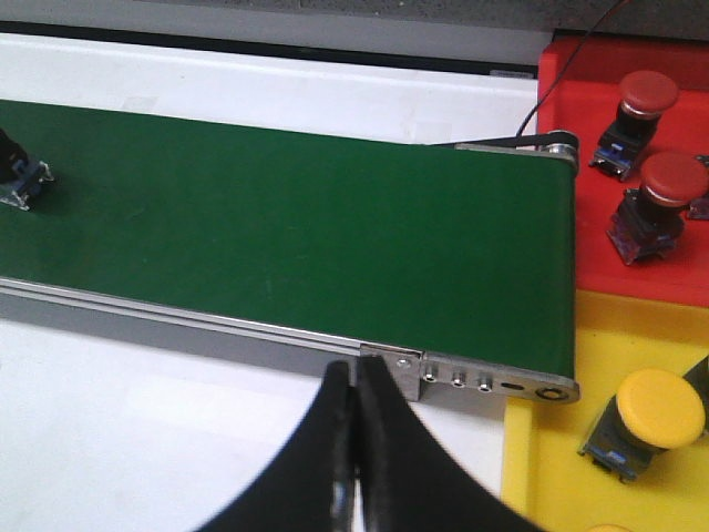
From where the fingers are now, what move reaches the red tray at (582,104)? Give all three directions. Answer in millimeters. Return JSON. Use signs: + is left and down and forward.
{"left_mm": -195, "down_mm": -24, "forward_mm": 396}
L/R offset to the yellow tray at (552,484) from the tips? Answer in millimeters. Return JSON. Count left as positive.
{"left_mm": -109}
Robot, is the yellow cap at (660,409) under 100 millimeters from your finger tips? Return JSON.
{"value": false}
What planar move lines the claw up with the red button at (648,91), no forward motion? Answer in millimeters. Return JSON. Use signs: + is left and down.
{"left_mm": -195, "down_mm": -43}
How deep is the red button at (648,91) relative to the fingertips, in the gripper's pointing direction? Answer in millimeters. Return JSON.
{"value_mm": 289}
